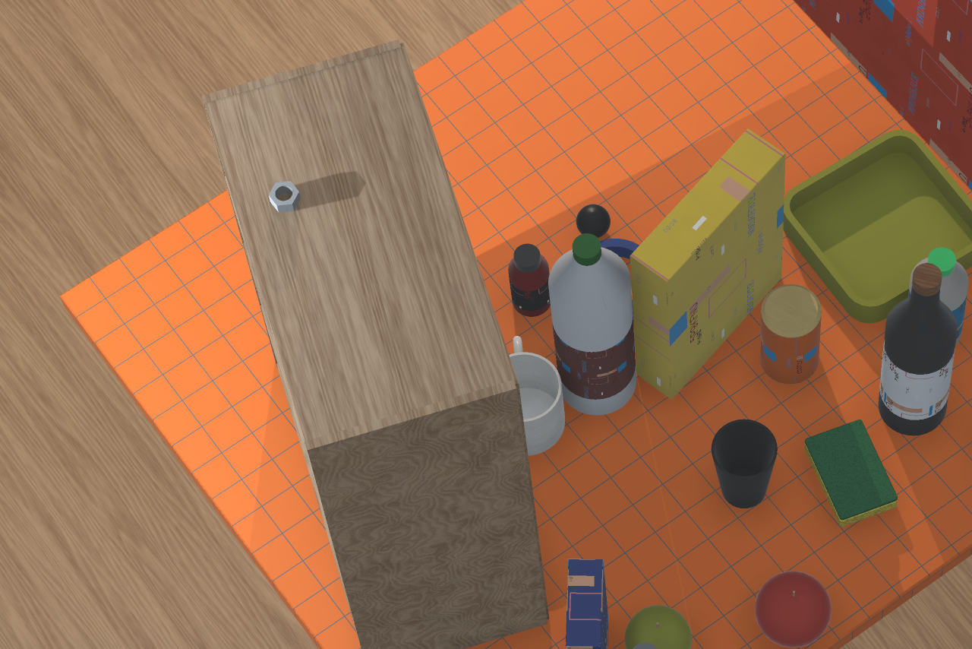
Not the pixel distance, the real one: how far is the can seen at (790, 333) from the ball seen at (593, 220)? (in feet) Just the number.
Answer: 1.0
To grasp the sponge seen at (850, 473), what opening width is needed? (in feet) Just the number.
Answer: 0.2
Let me know the length of the sponge seen at (850, 473). (in feet) Just the number.
Answer: 0.4
Between the sponge seen at (850, 473) and the bottle seen at (529, 281), how far is it? (in feet) Just the number.
Answer: 1.4
Width across the can seen at (790, 333), please. (in feet) Just the number.
Answer: 0.2
